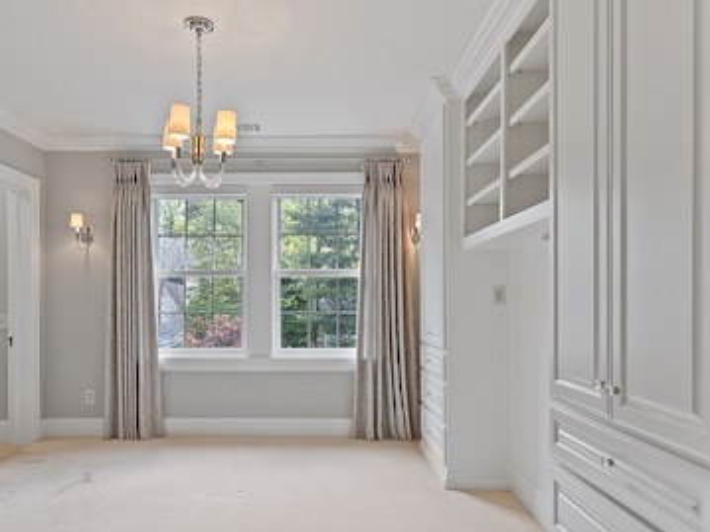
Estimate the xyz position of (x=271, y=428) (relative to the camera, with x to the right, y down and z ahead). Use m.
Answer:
(-0.73, 1.40, 5.26)

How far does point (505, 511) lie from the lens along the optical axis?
138 inches

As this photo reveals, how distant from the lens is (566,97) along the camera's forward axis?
6.59ft

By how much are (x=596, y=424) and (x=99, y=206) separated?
457 cm

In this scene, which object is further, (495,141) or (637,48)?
(495,141)

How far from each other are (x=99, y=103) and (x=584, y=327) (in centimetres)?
375

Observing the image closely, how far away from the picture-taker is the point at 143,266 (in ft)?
16.8

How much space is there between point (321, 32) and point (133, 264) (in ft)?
9.07

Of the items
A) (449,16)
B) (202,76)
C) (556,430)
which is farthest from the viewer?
(202,76)

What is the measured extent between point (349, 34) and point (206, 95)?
1.30 m

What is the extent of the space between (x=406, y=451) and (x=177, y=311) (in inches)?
90.5

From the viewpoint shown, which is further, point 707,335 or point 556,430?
point 556,430

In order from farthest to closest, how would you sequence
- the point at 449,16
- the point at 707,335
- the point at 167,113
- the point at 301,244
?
1. the point at 301,244
2. the point at 167,113
3. the point at 449,16
4. the point at 707,335

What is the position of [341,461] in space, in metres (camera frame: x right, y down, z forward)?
(-0.11, 1.42, 4.45)

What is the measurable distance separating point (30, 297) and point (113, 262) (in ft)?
2.42

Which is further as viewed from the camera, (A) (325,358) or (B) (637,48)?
(A) (325,358)

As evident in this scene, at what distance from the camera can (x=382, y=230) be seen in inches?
206

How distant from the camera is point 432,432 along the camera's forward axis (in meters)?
4.51

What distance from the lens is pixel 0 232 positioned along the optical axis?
5.26m

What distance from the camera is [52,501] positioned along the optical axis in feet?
11.3

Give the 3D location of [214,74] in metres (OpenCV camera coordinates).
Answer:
(-0.86, -1.16, 3.77)

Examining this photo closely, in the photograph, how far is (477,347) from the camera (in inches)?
156

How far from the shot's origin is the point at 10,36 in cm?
319
